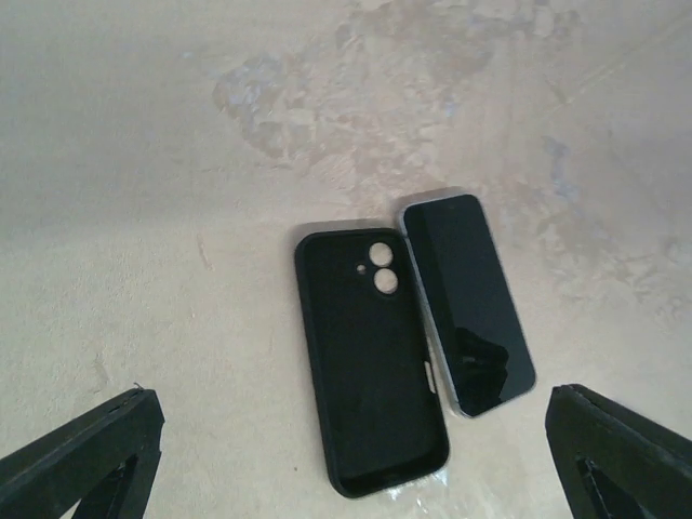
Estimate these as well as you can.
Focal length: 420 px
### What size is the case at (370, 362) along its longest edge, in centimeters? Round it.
Somewhere around 15 cm.

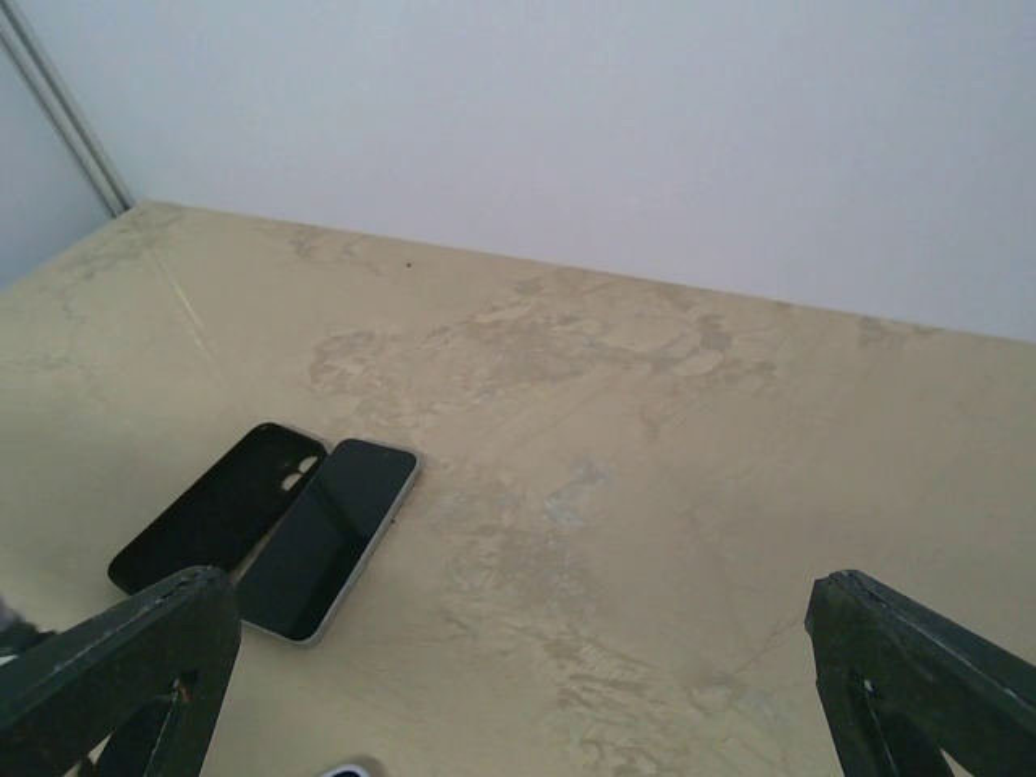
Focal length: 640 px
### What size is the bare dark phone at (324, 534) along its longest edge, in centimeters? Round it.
Somewhere around 14 cm.

